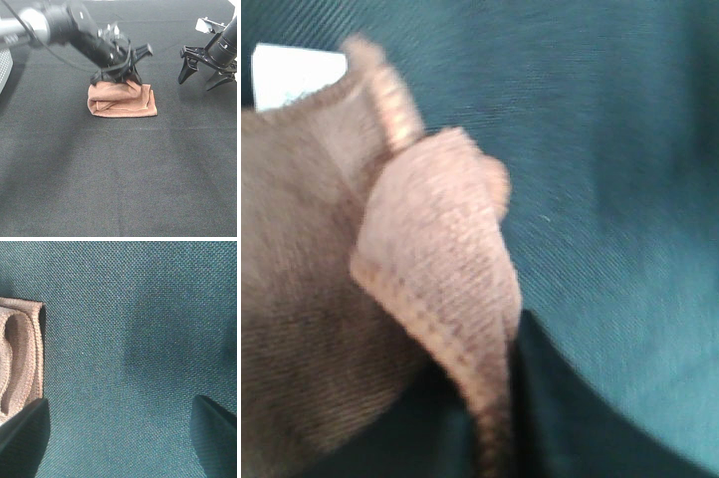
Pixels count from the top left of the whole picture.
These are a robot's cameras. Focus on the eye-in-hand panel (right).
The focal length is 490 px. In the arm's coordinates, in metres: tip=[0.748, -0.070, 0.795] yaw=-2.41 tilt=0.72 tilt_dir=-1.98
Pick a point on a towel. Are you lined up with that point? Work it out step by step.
Towel: pixel (286, 289)
Going straight down, the gripper lands at: (376, 296)
Offset right in the image ≈ -0.032 m
Offset up in the image ≈ 0.009 m
Image right, in the arm's axes = (cos(yaw), sin(yaw)) = (cos(-2.41), sin(-2.41)) = (-0.744, -0.668)
Image up, in the arm's axes = (-sin(yaw), cos(yaw)) = (0.668, -0.744)
Move = offset right * image right + offset up * image up = -0.032 * (-0.744, -0.668) + 0.009 * (0.668, -0.744) = (0.030, 0.015) m
Target = tip + move = (0.748, -0.070) + (0.030, 0.015) = (0.778, -0.055) m
Length of the move = sqrt(0.030^2 + 0.015^2) = 0.034 m
Lined up (within 0.02 m)? 0.034 >= 0.02, so no
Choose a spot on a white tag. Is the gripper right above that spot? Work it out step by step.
White tag: pixel (295, 73)
Going straight down, the gripper lands at: (376, 296)
Offset right in the image ≈ -0.025 m
Offset up in the image ≈ 0.071 m
Image right, in the arm's axes = (cos(yaw), sin(yaw)) = (cos(-2.41), sin(-2.41)) = (-0.744, -0.668)
Image up, in the arm's axes = (-sin(yaw), cos(yaw)) = (0.668, -0.744)
Move = offset right * image right + offset up * image up = -0.025 * (-0.744, -0.668) + 0.071 * (0.668, -0.744) = (0.066, -0.036) m
Target = tip + move = (0.748, -0.070) + (0.066, -0.036) = (0.814, -0.106) m
Length of the move = sqrt(0.066^2 + (-0.036)^2) = 0.075 m
Lined up (within 0.02 m)? 0.075 >= 0.02, so no
